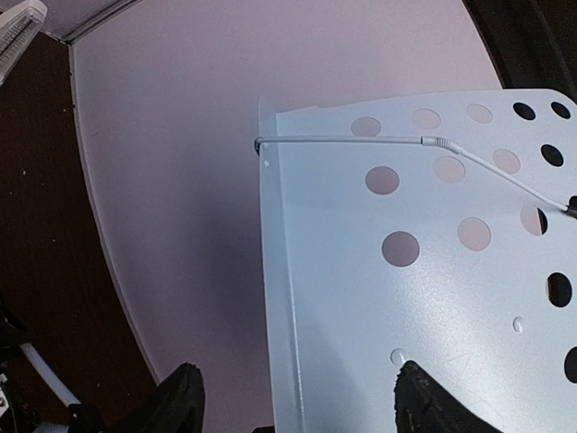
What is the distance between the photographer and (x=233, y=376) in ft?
2.05

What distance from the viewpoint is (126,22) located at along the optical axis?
601mm

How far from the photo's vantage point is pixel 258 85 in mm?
586

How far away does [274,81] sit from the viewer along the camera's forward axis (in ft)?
1.91

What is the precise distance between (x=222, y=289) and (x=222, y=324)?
0.08m

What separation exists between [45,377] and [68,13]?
801 millimetres

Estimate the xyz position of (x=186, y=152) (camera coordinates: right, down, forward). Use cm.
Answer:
(-20.8, -12.9, 60.5)

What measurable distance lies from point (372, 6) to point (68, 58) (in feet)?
2.44

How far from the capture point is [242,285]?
2.001 feet

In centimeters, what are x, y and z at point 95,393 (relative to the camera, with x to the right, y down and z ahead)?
(-35.3, 32.4, 43.4)

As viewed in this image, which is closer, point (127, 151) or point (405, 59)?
point (405, 59)

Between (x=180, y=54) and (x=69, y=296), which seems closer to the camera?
(x=69, y=296)

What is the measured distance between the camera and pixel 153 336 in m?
0.63

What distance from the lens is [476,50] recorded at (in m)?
0.54

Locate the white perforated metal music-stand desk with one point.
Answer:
[427, 261]

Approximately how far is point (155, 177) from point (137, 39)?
34.8cm

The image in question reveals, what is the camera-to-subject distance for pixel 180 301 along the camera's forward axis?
623 mm
